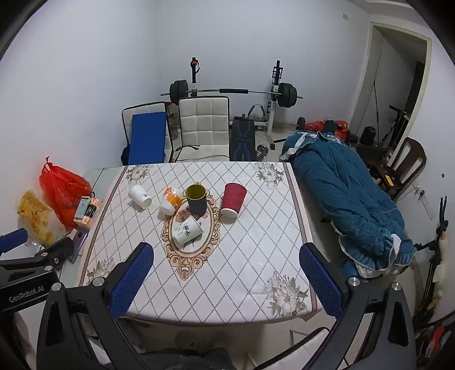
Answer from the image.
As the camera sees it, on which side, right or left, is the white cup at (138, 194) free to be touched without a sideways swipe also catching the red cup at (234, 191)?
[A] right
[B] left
B

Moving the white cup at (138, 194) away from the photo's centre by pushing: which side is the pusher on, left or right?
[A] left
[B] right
B

